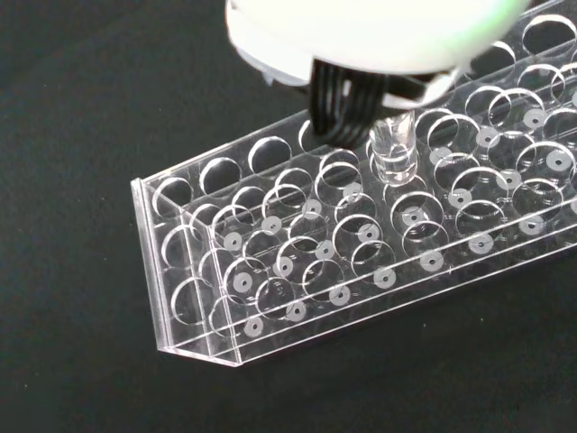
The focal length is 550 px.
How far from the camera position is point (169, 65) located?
14.37 inches

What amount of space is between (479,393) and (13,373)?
0.26 meters

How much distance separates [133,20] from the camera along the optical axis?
0.39 metres

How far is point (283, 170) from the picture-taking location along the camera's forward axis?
304mm

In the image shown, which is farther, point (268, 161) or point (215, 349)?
point (268, 161)

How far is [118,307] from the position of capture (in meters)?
0.32

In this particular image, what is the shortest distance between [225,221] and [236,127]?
6.2cm

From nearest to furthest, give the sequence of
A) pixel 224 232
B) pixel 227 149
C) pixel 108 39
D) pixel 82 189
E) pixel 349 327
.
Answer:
pixel 227 149 < pixel 349 327 < pixel 224 232 < pixel 82 189 < pixel 108 39

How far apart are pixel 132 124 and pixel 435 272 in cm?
21.4

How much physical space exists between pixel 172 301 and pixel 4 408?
0.16 meters

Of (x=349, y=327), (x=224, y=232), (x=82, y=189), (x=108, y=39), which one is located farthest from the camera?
(x=108, y=39)

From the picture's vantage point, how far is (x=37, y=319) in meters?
0.33

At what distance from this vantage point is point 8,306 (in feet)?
1.12

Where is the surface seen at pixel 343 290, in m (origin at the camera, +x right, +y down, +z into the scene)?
(0.026, 0.037, 0.277)

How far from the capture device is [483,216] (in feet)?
0.87

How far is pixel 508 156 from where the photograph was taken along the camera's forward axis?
0.27 metres

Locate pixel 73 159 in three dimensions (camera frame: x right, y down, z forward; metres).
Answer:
(-0.143, -0.038, 0.364)

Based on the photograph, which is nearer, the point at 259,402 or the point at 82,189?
the point at 259,402

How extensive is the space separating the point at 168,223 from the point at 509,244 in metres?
0.16

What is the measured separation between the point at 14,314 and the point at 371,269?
0.22m

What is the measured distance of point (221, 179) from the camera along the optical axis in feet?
1.05

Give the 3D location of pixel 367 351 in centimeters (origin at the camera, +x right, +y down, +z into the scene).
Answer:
(3.7, 6.5, 26.6)
